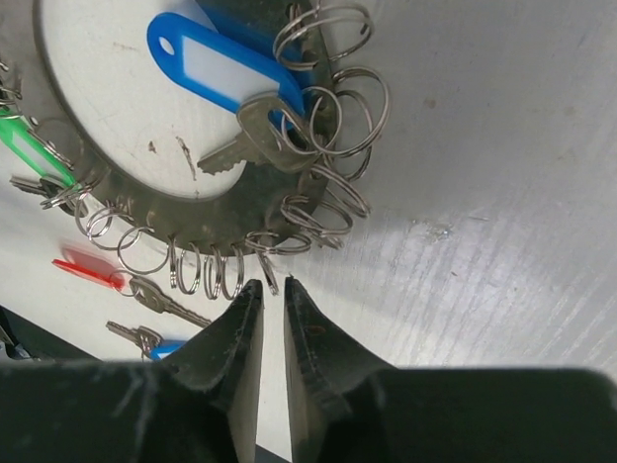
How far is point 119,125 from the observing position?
0.157 meters

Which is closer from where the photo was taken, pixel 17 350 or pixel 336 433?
pixel 336 433

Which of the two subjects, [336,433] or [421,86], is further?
[421,86]

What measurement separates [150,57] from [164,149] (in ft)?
0.113

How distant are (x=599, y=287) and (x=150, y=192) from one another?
6.22 inches

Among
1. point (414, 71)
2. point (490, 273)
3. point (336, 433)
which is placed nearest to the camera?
point (336, 433)

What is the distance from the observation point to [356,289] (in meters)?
0.161

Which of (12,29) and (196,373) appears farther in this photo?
(12,29)

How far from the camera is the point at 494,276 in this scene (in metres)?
0.132

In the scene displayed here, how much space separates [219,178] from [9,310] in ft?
1.097

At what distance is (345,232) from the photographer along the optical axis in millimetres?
143

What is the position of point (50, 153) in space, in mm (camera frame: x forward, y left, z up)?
(185, 117, 35)

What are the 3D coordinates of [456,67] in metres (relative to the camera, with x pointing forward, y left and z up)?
(0.101, -0.034, 0.038)

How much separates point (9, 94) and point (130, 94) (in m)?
0.067

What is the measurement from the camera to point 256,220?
156 mm

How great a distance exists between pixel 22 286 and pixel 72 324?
0.161 feet

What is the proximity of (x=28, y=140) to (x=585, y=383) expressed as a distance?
0.221 metres

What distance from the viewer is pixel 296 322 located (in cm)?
10.1

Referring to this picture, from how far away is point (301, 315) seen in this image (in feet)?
0.347

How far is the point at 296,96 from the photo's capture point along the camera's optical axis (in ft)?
0.369

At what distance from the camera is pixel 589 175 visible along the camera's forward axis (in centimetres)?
10.4

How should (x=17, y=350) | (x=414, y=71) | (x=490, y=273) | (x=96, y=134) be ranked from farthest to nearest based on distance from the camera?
(x=17, y=350), (x=96, y=134), (x=490, y=273), (x=414, y=71)

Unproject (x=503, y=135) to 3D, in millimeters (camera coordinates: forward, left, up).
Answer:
(106, -47, 23)
